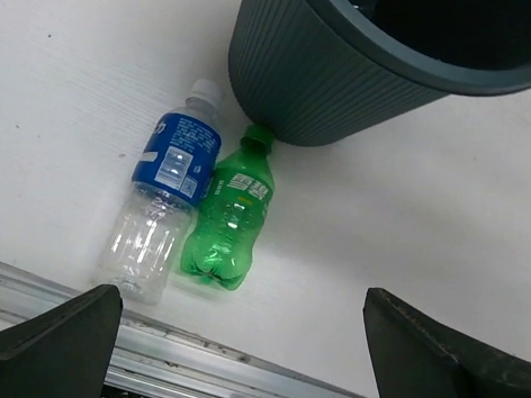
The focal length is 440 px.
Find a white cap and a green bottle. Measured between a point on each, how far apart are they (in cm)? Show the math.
White cap: pixel (205, 90), depth ~ 40.1 cm
Green bottle: pixel (233, 209), depth ~ 38.6 cm
Gap in the image plane ~ 11.3 cm
Depth gap = 40.1 - 38.6 = 1.5 cm
Distance = sqrt(gap in the image plane**2 + depth gap**2) = sqrt(11.3**2 + 1.5**2) = 11.4 cm
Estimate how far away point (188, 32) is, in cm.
44.0
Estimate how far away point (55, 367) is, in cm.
10.4
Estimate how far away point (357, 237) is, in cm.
47.8
